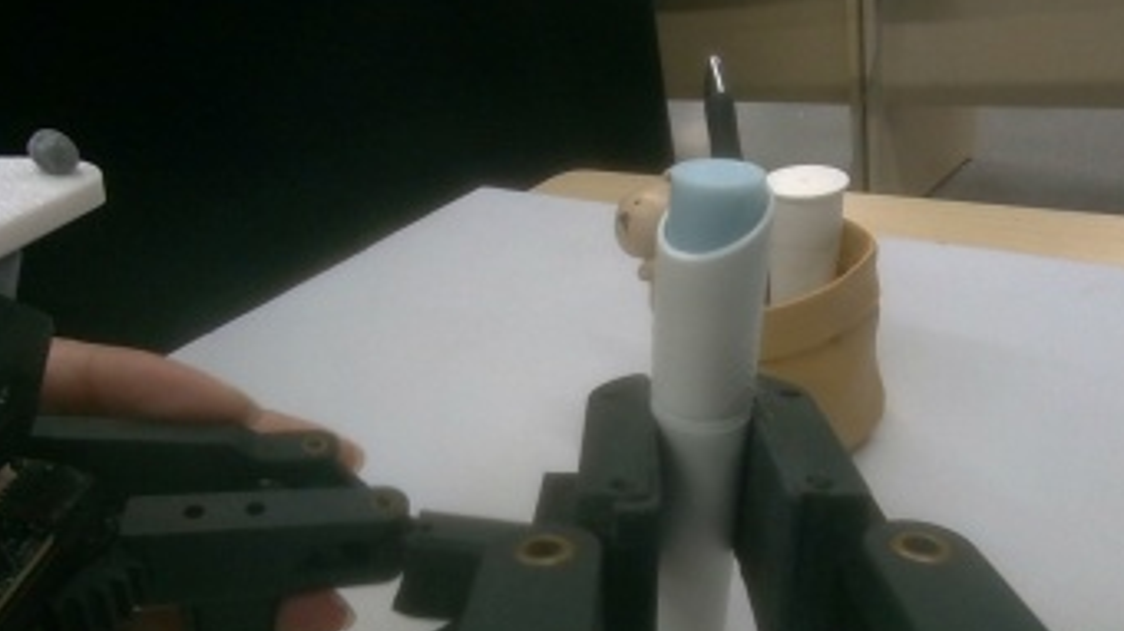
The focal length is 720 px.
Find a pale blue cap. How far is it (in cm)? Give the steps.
Location: (722, 196)
Opposite edges: (669, 206), (768, 206)
Apparent size = 768 - 669 = 99 px
Physical size ~ 1.0 cm
Depth = focal length * physical size / apparent size = 720 * 1.0 / 99 = 7.3 cm
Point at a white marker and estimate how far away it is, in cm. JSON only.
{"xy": [712, 242], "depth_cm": 7.3}
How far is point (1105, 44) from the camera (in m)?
1.345
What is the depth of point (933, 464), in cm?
25.1
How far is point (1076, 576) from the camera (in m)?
0.205
